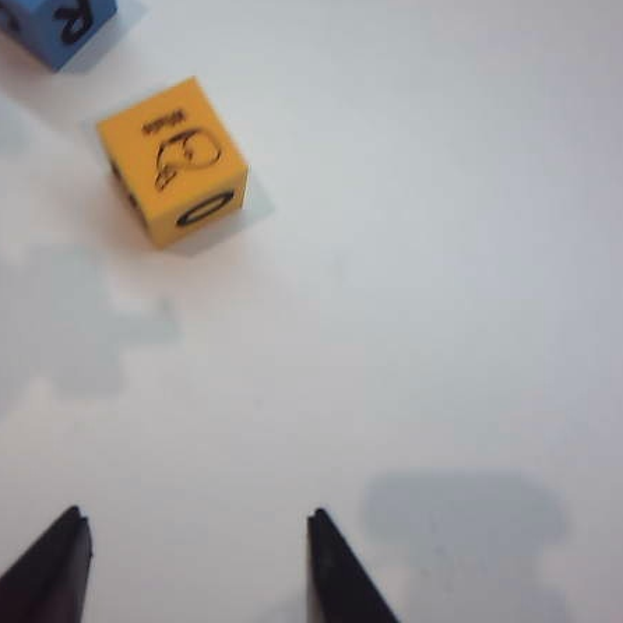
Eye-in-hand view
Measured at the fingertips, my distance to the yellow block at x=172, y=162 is 20.3 cm.
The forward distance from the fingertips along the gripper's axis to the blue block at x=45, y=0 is 25.0 cm.
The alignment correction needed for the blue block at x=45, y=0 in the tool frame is 9.4 cm to the left and 4.1 cm up.
